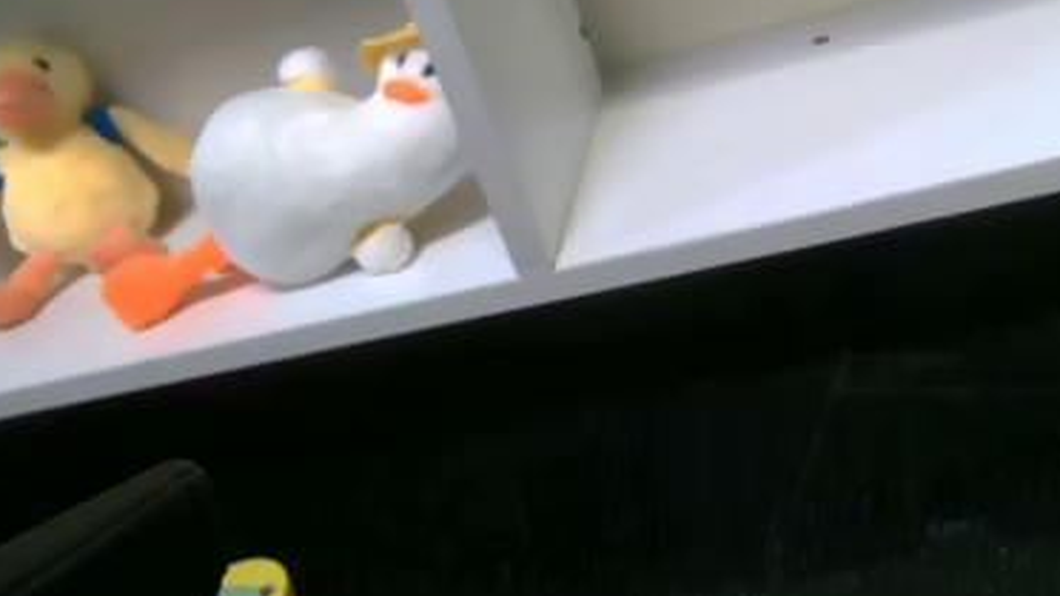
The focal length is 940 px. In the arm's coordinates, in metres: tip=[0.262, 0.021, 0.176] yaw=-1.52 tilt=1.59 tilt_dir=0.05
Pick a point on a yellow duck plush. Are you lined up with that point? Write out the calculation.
Yellow duck plush: pixel (72, 181)
Where the gripper would land if lowered straight down: below the picture
Gap right in the picture ~ -0.300 m
Gap up in the picture ~ 0.304 m
Picture right, in the arm's axes = (cos(yaw), sin(yaw)) = (cos(-1.52), sin(-1.52)) = (0.051, -0.999)
Picture up, in the arm's axes = (-sin(yaw), cos(yaw)) = (0.999, 0.051)
Move = gap right * picture right + gap up * picture up = -0.300 * (0.051, -0.999) + 0.304 * (0.999, 0.051) = (0.288, 0.315) m
New position = tip + move = (0.262, 0.021) + (0.288, 0.315) = (0.550, 0.336) m
Length of the move = sqrt(0.288**2 + 0.315**2) = 0.427 m
Lined up (within 0.02 m)? 0.427 >= 0.02, so no
